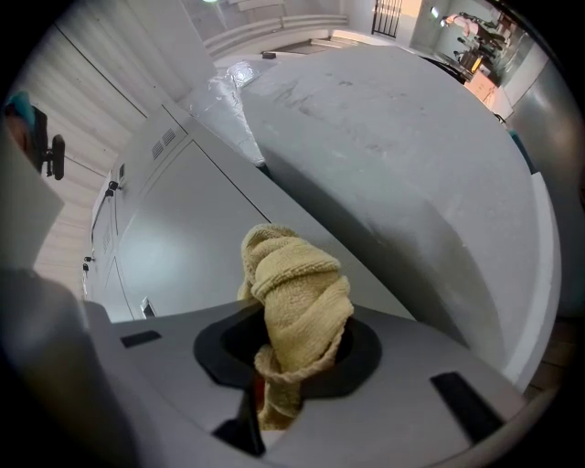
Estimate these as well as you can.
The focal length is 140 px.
pixel x=321, y=133 or pixel x=262, y=222 farther away ... Pixel x=262, y=222
closer: pixel x=266, y=197 or pixel x=296, y=322 ... Pixel x=296, y=322
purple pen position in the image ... Not found
